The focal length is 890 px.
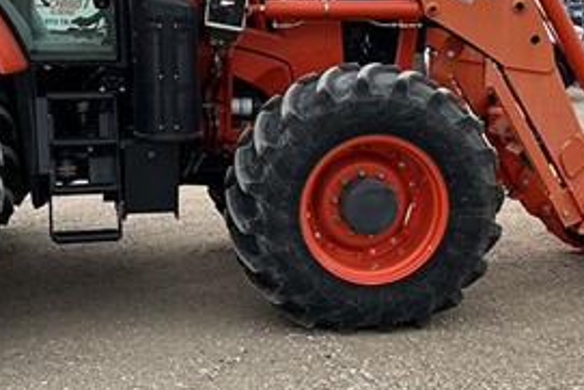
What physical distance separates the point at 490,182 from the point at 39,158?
2066 millimetres

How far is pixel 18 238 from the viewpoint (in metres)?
5.77

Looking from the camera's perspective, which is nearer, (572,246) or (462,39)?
(462,39)

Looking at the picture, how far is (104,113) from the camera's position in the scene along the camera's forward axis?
4.12 metres

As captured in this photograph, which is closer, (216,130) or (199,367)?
(199,367)

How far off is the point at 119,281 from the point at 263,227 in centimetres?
131

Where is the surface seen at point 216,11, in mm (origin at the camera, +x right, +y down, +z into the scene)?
(-365, -888, 4246)

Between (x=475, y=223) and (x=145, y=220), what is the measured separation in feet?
9.56

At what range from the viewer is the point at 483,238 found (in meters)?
4.24

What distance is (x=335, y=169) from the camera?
4.19 m

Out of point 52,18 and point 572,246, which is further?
point 572,246

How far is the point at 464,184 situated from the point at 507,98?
74 centimetres

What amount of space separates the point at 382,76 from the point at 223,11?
832 millimetres

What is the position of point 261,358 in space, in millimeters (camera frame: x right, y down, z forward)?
(-134, 688, 3866)

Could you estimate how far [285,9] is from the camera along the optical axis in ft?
14.6

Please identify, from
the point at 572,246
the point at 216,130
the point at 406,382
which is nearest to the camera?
the point at 406,382

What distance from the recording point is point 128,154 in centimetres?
415

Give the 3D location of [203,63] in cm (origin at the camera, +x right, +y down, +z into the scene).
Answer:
(-45, -67, 447)

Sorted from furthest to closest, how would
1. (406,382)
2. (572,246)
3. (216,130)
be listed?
1. (572,246)
2. (216,130)
3. (406,382)

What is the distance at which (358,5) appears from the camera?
4.50 meters

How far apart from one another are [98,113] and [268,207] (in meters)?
0.93

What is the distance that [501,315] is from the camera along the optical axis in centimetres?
448

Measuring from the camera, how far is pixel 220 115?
461 centimetres
